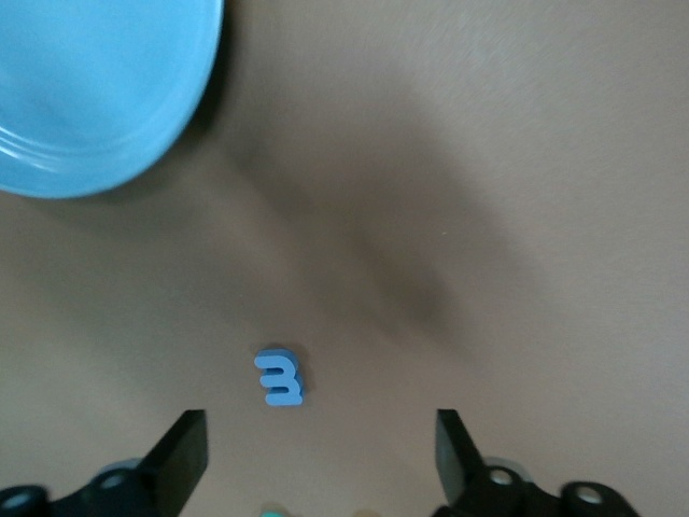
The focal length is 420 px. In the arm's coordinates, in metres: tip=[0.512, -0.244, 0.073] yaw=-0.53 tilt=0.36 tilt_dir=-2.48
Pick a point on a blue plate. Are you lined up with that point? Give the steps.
Blue plate: at (103, 80)
Where the gripper would land: (348, 317)
Error right in the picture ≈ -0.115 m
Error up in the picture ≈ 0.125 m
Picture right, in the arm's axes = (cos(yaw), sin(yaw)) = (cos(-0.53), sin(-0.53)) = (0.863, -0.506)
Picture up, in the arm's axes = (-sin(yaw), cos(yaw)) = (0.506, 0.863)
Move = error right × picture right + error up × picture up = -0.115 × (0.863, -0.506) + 0.125 × (0.506, 0.863) = (-0.036, 0.166) m
Goal = tip + move = (0.512, -0.244) + (-0.036, 0.166) = (0.476, -0.078) m
Length of the move = √((-0.036)² + 0.166²) = 0.170 m
Lined up (within 0.02 m)? 0.170 ≥ 0.02, so no
